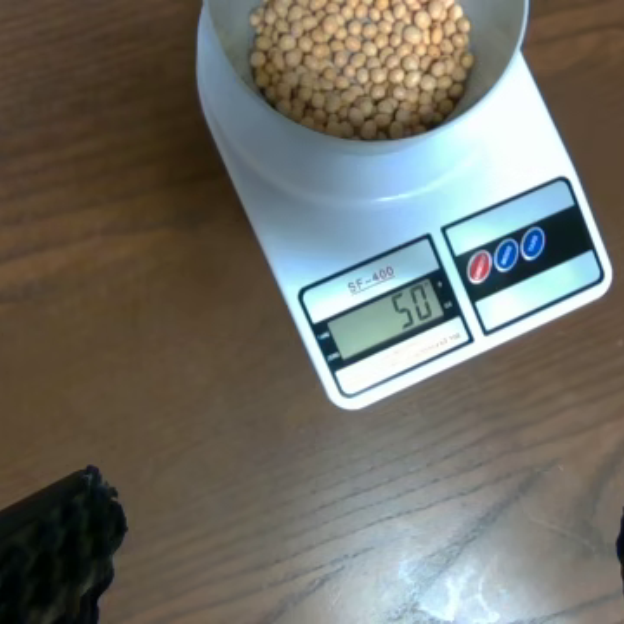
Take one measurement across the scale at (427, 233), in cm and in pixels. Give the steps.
Actual span ≈ 15.1 cm
Edges: (248, 216), (550, 119)
Apparent span = √((550 - 248)² + (216 - 119)²) = 317 px
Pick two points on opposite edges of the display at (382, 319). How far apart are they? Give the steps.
Actual span ≈ 5.1 cm
Edges: (335, 340), (435, 296)
Apparent span = √((435 - 335)² + (340 - 296)²) = 109 px
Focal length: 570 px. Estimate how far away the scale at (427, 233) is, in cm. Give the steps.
Distance = focal length × actual span / apparent span = 570 × 15.1 / 317 = 27.2 cm
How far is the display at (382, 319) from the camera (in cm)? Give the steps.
Distance = focal length × actual span / apparent span = 570 × 5.1 / 109 = 26.7 cm
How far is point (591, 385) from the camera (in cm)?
28.7
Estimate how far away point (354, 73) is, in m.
0.231
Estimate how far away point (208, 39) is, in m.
0.198
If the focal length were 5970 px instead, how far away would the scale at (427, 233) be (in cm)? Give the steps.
Distance = focal length × actual span / apparent span = 5970 × 15.1 / 317 = 284.4 cm
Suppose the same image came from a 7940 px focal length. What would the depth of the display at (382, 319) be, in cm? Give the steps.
Distance = focal length × actual span / apparent span = 7940 × 5.1 / 109 = 371.5 cm
